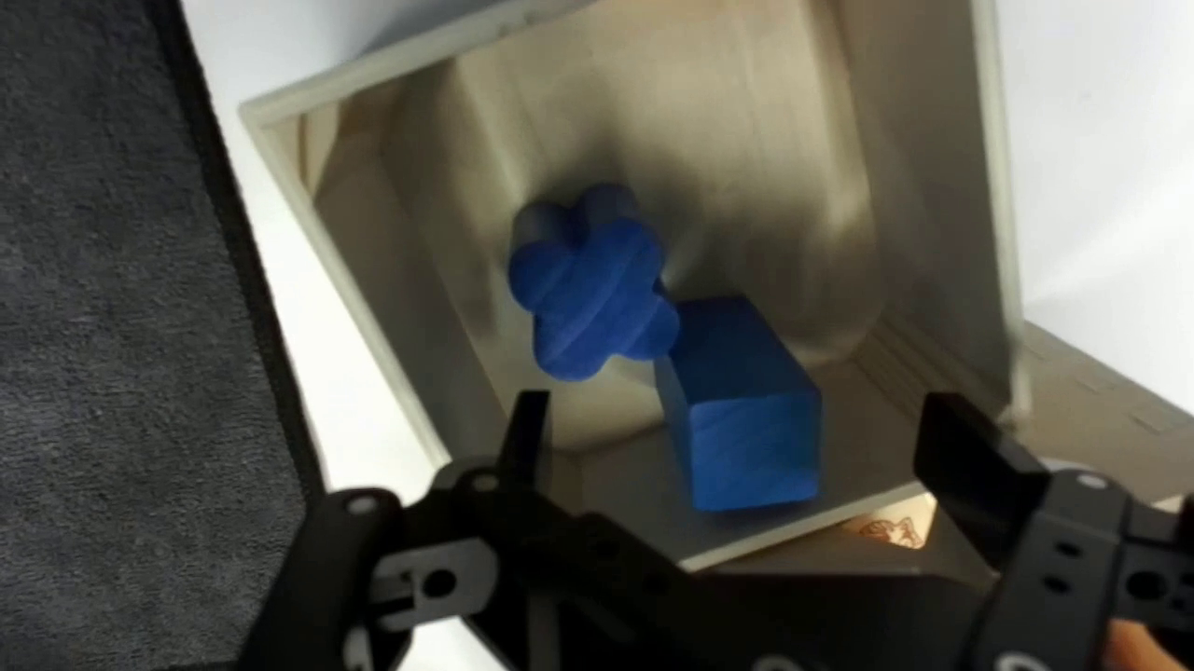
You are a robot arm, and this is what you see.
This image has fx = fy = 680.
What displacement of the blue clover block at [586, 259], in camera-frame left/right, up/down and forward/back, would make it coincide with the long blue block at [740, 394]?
Right by 3.5 centimetres, down by 3.0 centimetres, forward by 0.1 centimetres
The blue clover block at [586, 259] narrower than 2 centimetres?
No
